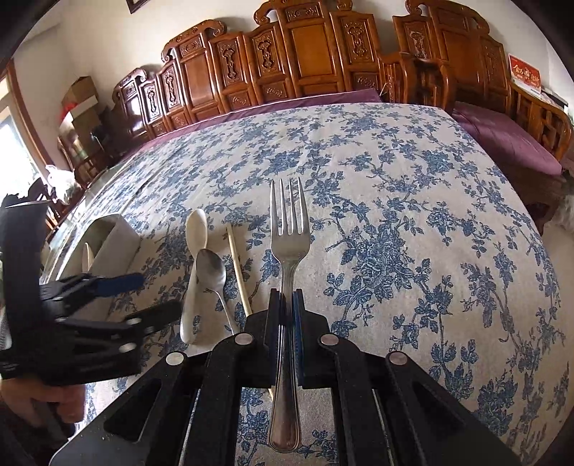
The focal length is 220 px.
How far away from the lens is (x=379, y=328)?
5.50 inches

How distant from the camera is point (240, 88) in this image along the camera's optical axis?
100.5 centimetres

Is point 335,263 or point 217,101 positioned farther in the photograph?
point 217,101

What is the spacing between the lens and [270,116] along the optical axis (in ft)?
1.605

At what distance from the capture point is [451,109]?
41.2 cm

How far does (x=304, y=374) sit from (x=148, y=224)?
0.338 metres

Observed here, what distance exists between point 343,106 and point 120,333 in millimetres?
560

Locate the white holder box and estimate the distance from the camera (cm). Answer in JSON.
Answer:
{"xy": [115, 229], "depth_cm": 22.8}

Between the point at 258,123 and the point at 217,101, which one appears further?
the point at 217,101

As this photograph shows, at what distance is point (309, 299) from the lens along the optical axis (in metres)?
0.169

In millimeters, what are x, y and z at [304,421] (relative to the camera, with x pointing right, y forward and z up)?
(12, 109, -118)

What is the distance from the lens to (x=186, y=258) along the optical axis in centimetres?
23.0

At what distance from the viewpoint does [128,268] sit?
0.248m

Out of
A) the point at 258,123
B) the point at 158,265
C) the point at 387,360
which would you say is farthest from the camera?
the point at 258,123

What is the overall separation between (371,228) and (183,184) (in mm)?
320

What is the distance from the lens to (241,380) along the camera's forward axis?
65mm

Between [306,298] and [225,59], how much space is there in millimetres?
1356

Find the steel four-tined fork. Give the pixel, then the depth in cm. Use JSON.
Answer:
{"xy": [290, 245], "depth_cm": 14.6}

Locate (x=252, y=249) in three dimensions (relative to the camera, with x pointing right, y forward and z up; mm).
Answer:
(-33, 217, -7)
